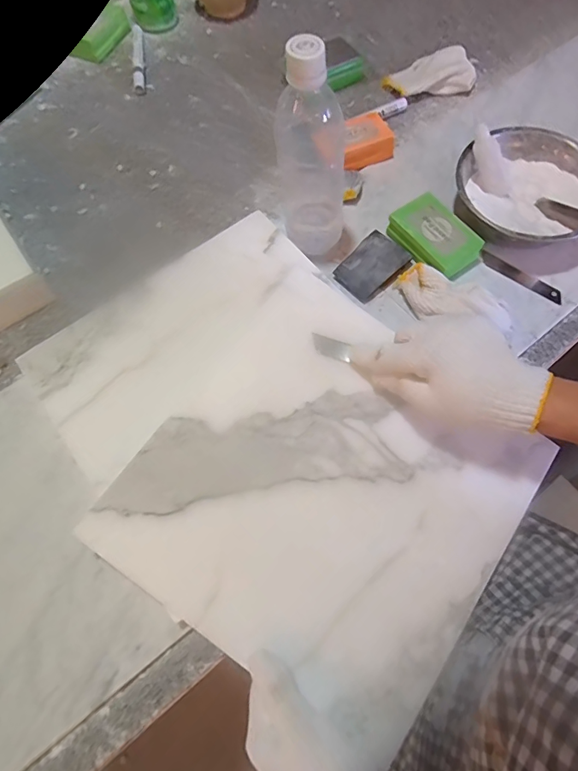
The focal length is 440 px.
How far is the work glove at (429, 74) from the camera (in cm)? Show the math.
Opposite edges: (383, 87), (466, 51)
Real size parallel to the image plane ≈ 12.6 cm
Size in the image = sqrt((466 - 383)^2 + (87 - 51)^2) = 90 px
Distance = focal length * real size / size in the image = 440 * 12.6 / 90 = 61.6 cm
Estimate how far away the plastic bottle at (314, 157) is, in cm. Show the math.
Opposite edges: (300, 33), (320, 256)
Real size parallel to the image plane ≈ 21.5 cm
Size in the image = sqrt((320 - 300)^2 + (256 - 33)^2) = 224 px
Distance = focal length * real size / size in the image = 440 * 21.5 / 224 = 42.2 cm
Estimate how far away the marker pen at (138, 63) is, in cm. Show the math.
Opposite edges: (137, 24), (139, 95)
Real size parallel to the image plane ≈ 10.5 cm
Size in the image = sqrt((139 - 137)^2 + (95 - 24)^2) = 71 px
Distance = focal length * real size / size in the image = 440 * 10.5 / 71 = 65.1 cm
